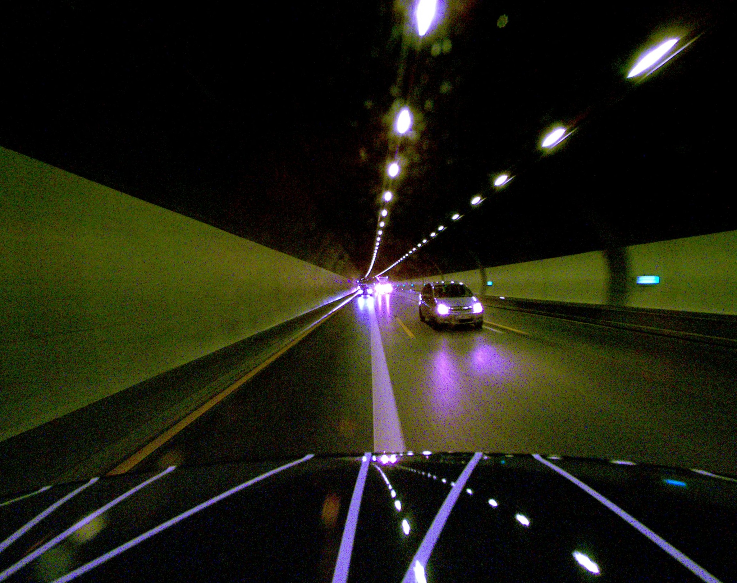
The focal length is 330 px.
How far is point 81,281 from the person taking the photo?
14.7 ft

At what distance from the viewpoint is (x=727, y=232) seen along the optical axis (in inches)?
452

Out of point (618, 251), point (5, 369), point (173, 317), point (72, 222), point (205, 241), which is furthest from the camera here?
point (618, 251)

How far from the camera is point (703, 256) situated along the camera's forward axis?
12.5 metres

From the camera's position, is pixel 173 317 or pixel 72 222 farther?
pixel 173 317

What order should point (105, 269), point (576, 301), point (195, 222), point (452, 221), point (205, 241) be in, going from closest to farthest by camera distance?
point (105, 269), point (195, 222), point (205, 241), point (576, 301), point (452, 221)

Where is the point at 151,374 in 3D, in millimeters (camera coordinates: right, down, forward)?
(-3647, 1378, 5501)

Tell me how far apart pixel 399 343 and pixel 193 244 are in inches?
223

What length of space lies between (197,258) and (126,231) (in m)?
2.15

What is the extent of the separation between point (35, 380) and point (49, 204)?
6.82 ft

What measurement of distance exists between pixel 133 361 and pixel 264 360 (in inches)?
104

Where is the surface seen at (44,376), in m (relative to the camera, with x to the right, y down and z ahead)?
(-3.80, 0.99, 3.84)

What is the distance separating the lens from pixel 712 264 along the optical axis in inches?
484

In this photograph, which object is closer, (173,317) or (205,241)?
(173,317)

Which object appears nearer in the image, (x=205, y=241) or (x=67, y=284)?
(x=67, y=284)

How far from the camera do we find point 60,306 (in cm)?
419

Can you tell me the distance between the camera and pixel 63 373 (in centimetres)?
408

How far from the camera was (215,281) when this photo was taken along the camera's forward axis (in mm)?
8380

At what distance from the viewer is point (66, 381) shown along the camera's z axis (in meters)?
4.07

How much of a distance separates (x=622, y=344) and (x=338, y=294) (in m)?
32.1

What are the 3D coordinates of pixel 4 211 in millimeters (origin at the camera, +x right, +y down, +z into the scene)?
(-3922, -865, 3522)

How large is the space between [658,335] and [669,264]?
27.1 feet

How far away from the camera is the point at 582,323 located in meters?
11.5
